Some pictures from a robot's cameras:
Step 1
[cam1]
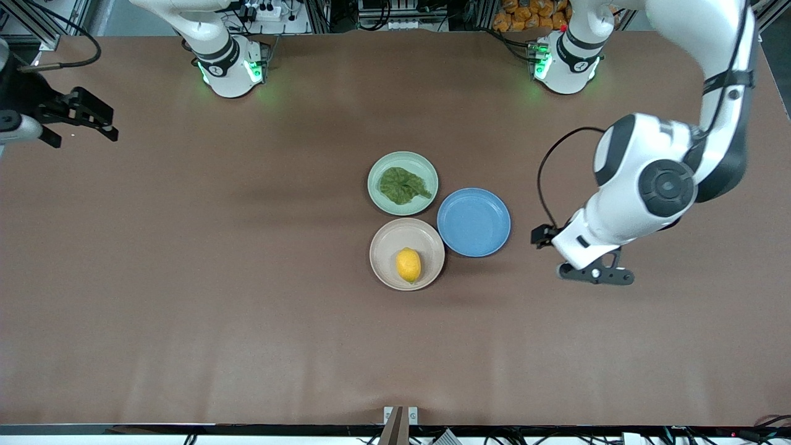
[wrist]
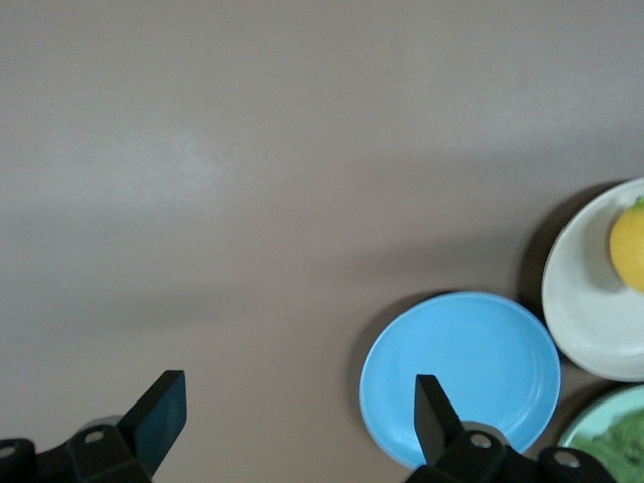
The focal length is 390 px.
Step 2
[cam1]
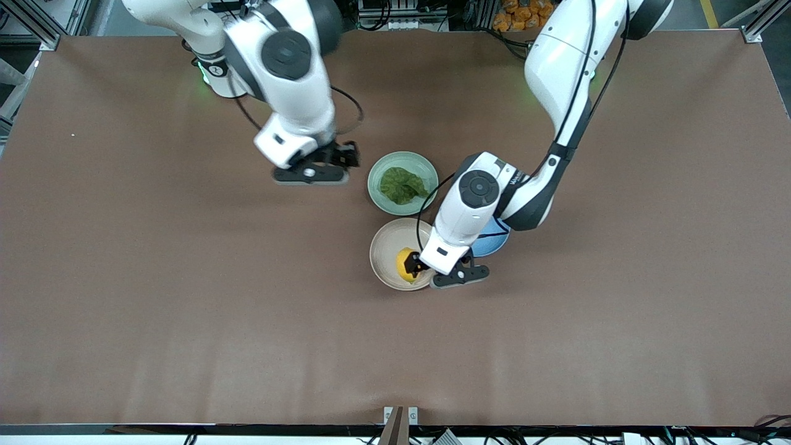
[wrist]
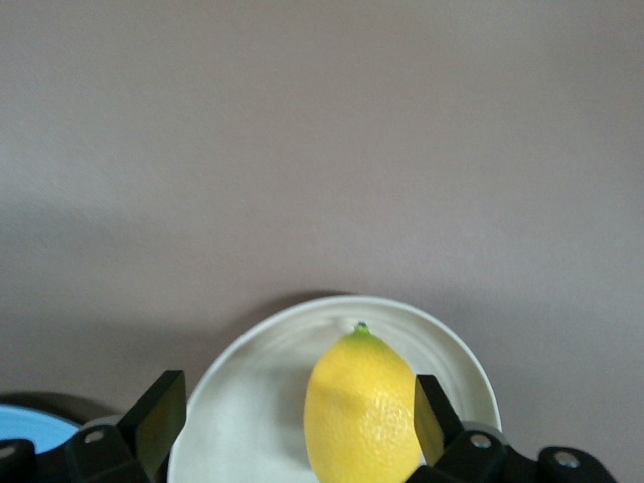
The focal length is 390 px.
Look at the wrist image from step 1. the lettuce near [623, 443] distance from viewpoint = 40.7cm
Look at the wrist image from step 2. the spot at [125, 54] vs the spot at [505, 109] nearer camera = The spot at [125, 54]
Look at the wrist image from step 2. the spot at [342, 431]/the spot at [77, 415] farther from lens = The spot at [77, 415]
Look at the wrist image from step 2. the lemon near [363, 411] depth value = 17.9cm
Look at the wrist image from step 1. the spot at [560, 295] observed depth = 37.4cm
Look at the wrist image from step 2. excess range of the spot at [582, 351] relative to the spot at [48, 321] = 6.6cm
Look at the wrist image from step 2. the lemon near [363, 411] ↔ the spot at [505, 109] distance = 21.8cm
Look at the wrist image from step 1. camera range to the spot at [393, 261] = 38.3cm
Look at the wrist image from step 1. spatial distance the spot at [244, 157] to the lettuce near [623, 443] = 48.7cm
